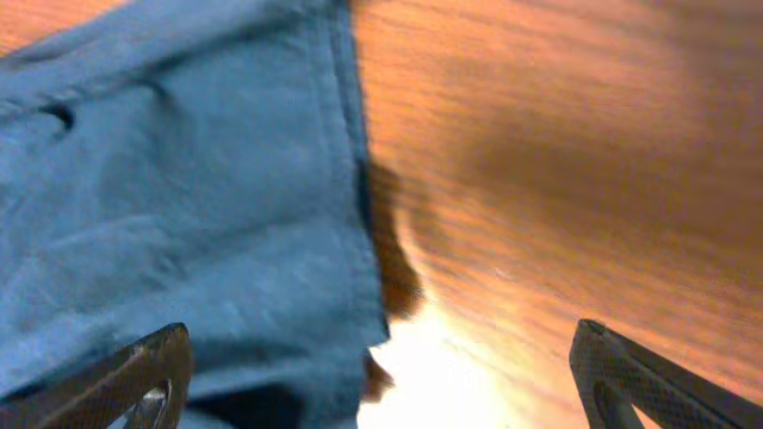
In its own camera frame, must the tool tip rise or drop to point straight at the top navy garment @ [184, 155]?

Up.

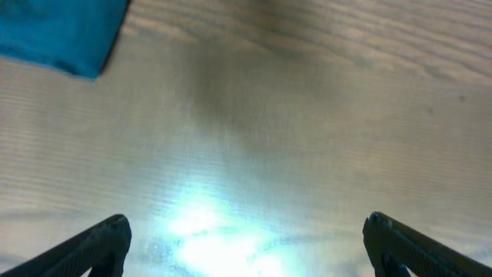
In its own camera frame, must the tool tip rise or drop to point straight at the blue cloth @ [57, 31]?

Up.

